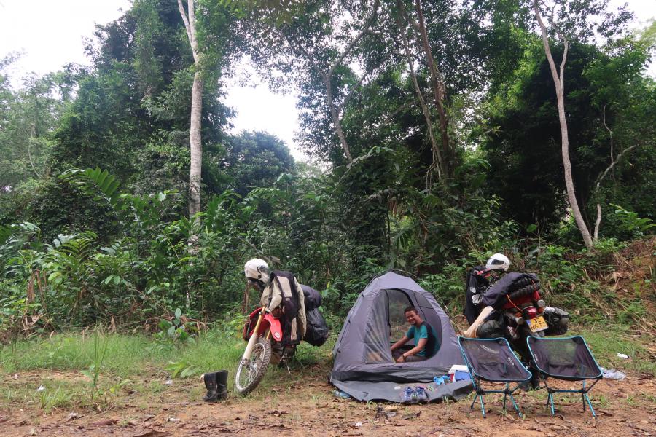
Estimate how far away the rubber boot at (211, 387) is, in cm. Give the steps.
Edges: (209, 372), (211, 402)
Actual span ≈ 27.2 cm
Span in the image = √((211 − 209)² + (402 − 372)²) = 30 px
Focal length ≈ 400 px
Distance = focal length × actual span / span in the image = 400 × 27.2 / 30 = 362.7 cm
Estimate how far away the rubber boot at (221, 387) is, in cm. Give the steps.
Edges: (221, 370), (221, 400)
Actual span ≈ 27.9 cm
Span in the image = 400 − 370 = 30 px
Distance = focal length × actual span / span in the image = 400 × 27.9 / 30 = 372.0 cm
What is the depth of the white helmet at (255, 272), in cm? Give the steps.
Edges: (244, 271), (270, 271)
Actual span ≈ 28.8 cm
Span in the image = 270 − 244 = 26 px
Distance = focal length × actual span / span in the image = 400 × 28.8 / 26 = 443.1 cm
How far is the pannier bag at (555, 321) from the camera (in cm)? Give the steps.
Edges: (556, 306), (556, 335)
Actual span ≈ 26.7 cm
Span in the image = 335 − 306 = 29 px
Distance = focal length × actual span / span in the image = 400 × 26.7 / 29 = 368.3 cm
